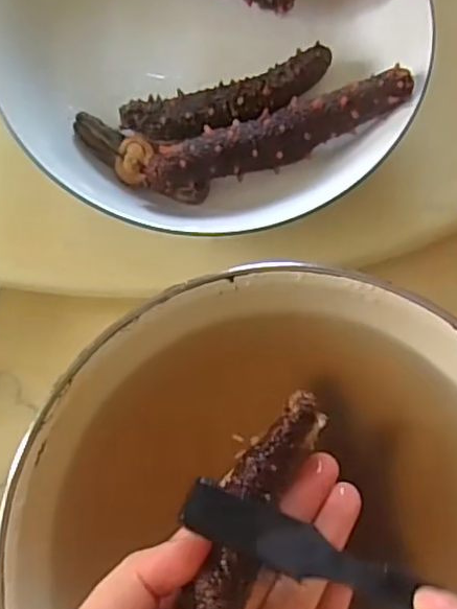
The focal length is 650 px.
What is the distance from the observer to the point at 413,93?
26.2 centimetres

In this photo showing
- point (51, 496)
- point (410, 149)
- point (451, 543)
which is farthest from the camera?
point (410, 149)

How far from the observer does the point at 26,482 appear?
232mm

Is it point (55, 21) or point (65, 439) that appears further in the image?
point (55, 21)

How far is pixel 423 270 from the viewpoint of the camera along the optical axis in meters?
0.332

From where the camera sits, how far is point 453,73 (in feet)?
0.995

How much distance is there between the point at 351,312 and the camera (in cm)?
25.5

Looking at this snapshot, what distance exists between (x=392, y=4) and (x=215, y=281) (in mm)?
150

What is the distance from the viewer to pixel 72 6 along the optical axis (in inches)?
11.37

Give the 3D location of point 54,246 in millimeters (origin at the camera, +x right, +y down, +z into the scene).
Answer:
(-77, -26, 291)

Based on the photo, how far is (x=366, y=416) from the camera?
0.961 ft

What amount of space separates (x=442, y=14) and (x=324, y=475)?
22.2cm

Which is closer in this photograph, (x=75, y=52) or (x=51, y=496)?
(x=51, y=496)

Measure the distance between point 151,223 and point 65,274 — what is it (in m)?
0.061

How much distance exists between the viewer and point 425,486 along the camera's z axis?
0.919ft

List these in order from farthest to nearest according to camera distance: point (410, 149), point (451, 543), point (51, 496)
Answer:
point (410, 149)
point (451, 543)
point (51, 496)

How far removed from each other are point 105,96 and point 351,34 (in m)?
0.117

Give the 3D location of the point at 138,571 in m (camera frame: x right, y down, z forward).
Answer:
(-0.029, 0.086, 0.209)

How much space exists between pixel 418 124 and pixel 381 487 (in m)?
0.167

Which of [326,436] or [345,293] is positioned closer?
[345,293]

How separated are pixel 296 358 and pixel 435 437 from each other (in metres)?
0.069

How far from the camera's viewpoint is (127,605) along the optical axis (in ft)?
0.671

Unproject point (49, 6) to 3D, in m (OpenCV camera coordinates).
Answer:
(-0.078, -0.130, 0.284)
